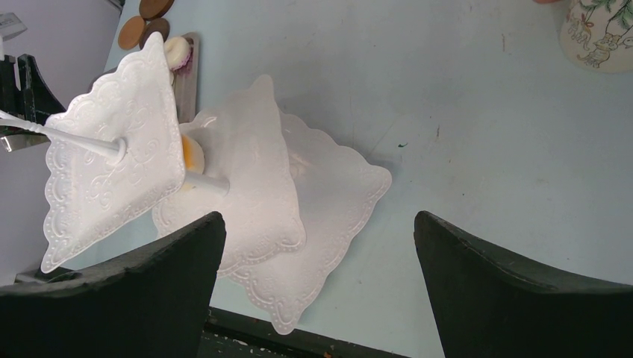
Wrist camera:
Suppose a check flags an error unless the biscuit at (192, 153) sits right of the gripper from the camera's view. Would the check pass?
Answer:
no
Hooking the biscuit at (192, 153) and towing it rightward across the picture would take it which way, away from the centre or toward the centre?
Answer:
toward the centre
